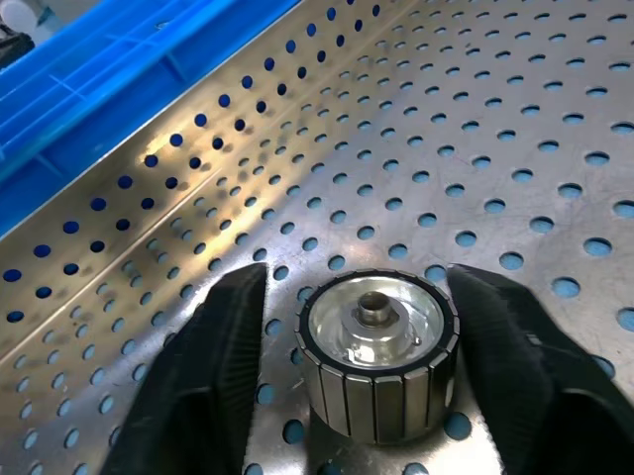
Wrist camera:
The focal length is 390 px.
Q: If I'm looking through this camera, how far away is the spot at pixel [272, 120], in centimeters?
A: 20.8
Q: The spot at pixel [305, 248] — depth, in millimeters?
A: 150
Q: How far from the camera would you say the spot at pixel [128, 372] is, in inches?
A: 5.5
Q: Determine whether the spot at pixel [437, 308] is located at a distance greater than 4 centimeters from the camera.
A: yes
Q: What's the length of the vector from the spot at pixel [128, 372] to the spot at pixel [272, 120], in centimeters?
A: 13.9
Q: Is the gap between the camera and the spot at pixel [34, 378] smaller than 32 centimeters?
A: yes
